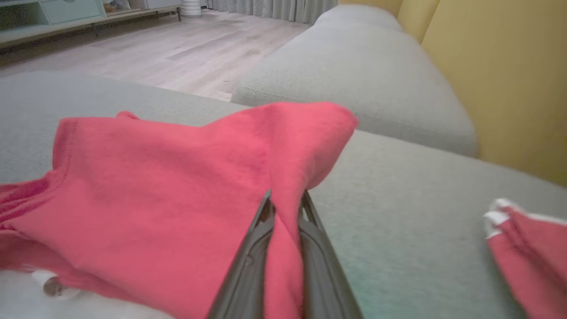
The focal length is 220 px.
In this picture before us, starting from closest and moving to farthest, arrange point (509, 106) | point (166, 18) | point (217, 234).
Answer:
point (217, 234) < point (509, 106) < point (166, 18)

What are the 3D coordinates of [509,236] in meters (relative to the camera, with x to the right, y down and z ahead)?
(0.171, 0.045, 0.158)

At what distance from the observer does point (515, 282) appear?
5.44 inches

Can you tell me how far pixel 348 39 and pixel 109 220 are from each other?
2.920 feet

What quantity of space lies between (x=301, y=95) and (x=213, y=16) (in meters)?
3.185

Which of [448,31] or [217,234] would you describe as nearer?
[217,234]

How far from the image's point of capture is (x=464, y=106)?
1.841 ft

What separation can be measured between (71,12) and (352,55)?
6.911ft

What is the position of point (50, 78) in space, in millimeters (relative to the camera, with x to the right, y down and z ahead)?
(-415, -177, 366)

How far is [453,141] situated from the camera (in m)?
0.426

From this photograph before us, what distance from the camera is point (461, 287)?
150 millimetres

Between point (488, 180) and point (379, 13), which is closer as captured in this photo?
point (488, 180)

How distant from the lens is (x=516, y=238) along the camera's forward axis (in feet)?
0.503

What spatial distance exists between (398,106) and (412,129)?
2.18 inches

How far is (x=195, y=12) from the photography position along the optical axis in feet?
8.726

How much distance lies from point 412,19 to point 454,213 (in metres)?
1.704

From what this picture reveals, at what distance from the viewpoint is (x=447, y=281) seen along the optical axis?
0.500ft

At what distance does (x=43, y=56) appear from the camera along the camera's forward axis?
56.74 inches

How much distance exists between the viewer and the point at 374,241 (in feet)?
0.557

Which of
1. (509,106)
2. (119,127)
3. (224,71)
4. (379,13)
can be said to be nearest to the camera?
(119,127)

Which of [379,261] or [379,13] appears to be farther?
[379,13]

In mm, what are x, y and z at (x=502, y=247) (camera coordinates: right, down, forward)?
(164, 52, 157)

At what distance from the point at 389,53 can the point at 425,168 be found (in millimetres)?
605
